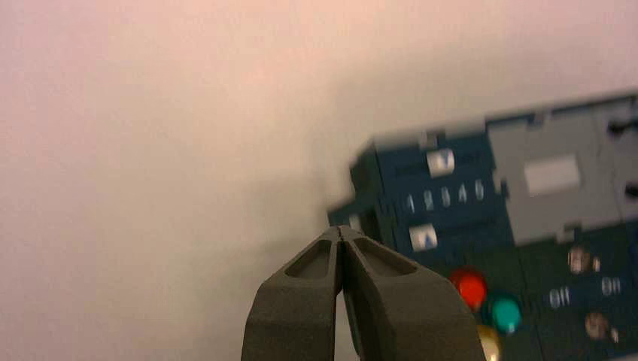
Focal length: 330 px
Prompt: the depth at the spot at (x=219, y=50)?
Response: 359 mm

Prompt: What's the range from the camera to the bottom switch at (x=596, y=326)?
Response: 264 mm

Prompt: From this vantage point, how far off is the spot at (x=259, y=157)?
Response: 350 mm

